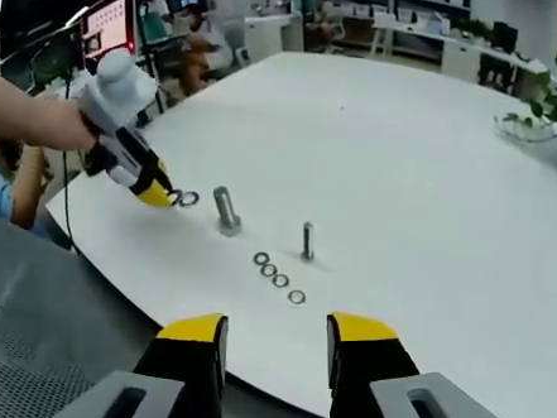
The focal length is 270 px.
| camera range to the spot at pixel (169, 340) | 8.4 centimeters |
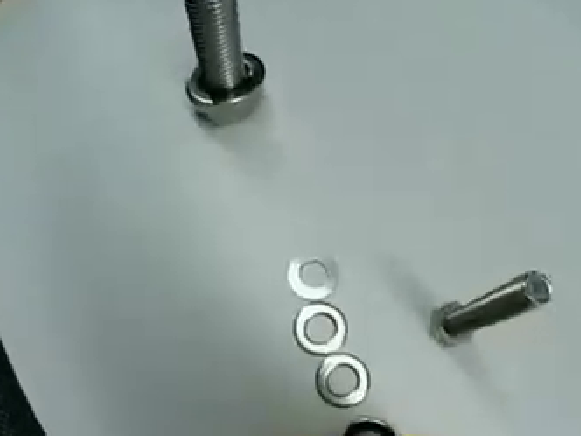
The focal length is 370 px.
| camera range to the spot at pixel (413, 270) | 13.6 centimeters |
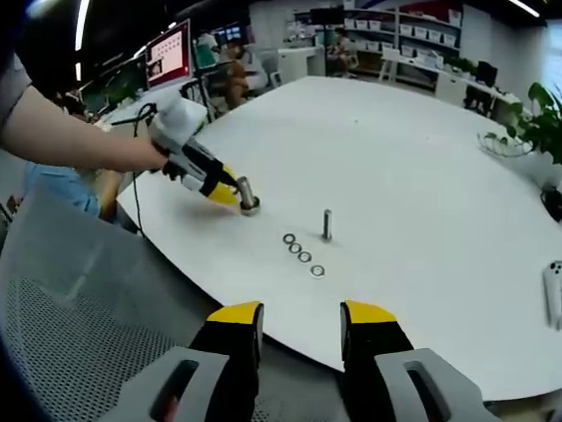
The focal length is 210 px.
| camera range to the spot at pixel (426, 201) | 32.4 centimeters |
